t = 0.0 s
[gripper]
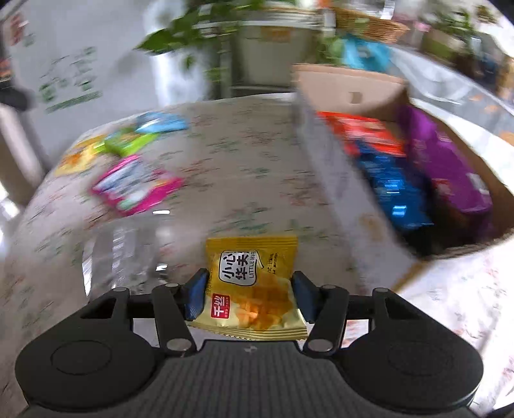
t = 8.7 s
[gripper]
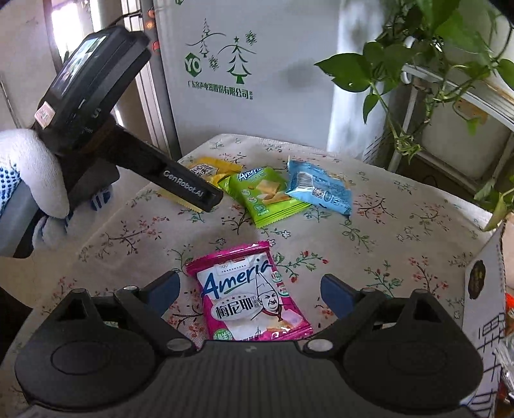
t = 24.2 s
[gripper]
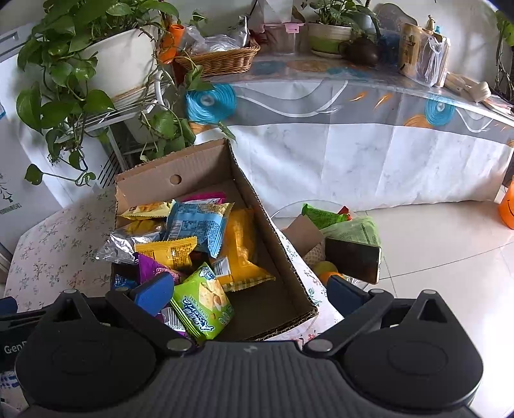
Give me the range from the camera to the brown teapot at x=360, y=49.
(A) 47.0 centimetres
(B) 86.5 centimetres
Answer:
A
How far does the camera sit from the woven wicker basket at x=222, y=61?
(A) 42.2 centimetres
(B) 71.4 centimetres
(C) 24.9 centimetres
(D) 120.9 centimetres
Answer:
A
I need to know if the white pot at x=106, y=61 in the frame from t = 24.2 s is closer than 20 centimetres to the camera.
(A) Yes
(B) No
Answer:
B
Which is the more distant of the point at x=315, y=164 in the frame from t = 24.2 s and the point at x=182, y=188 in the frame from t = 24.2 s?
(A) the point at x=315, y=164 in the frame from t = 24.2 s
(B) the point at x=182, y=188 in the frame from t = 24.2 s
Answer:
A
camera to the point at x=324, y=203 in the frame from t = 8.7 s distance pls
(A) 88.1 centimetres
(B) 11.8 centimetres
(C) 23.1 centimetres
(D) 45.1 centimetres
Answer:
C
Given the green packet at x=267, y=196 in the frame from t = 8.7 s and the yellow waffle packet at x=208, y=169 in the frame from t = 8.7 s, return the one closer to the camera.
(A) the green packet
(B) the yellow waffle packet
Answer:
A
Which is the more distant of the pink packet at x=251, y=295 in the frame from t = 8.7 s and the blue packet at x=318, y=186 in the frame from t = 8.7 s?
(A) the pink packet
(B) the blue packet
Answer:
B
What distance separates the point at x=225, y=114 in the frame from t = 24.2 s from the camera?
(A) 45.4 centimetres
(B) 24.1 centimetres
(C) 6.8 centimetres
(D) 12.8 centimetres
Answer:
A
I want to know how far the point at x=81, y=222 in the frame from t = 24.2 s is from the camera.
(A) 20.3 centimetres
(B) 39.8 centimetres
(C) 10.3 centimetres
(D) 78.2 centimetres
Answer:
B
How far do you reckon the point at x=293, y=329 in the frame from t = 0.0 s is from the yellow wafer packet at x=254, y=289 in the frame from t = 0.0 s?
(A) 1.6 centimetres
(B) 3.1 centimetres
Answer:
B
